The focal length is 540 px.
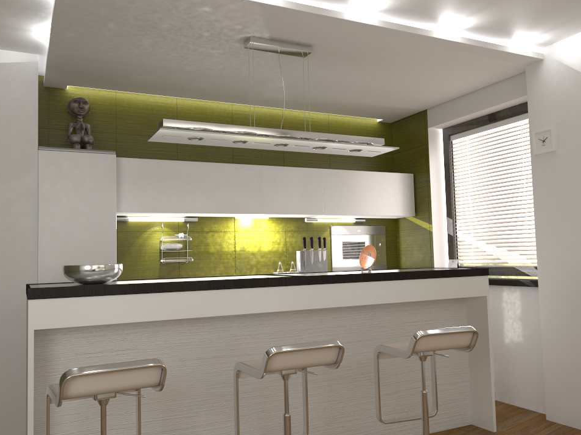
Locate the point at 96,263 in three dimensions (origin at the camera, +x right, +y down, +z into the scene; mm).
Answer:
(-1421, 336, 3928)

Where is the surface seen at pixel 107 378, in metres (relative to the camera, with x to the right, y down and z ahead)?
(-0.70, 0.62, 2.06)

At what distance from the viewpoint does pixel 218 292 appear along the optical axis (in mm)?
2926

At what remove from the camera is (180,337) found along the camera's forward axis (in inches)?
119

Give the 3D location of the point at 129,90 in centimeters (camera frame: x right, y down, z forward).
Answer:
(-134, -106, 446)

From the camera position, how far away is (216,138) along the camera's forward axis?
3.31 m

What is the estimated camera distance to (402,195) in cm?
541

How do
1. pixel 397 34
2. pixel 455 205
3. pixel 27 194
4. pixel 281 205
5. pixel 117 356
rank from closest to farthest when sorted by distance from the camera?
pixel 117 356 < pixel 397 34 < pixel 27 194 < pixel 281 205 < pixel 455 205

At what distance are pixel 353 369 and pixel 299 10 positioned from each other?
225cm

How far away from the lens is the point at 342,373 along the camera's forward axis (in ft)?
11.4

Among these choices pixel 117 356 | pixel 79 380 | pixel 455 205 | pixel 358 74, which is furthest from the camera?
pixel 455 205

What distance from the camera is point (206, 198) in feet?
14.7

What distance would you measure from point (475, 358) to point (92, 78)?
355cm

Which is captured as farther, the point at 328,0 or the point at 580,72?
the point at 580,72

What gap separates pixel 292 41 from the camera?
11.7ft

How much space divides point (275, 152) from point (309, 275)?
2.08m

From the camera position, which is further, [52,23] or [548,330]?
[548,330]

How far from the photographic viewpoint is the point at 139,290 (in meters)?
2.73

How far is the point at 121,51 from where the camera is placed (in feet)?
11.9

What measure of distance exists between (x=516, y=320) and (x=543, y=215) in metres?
0.92

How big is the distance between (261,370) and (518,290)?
2785 mm

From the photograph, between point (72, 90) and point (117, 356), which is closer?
point (117, 356)

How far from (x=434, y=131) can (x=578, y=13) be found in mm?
1991
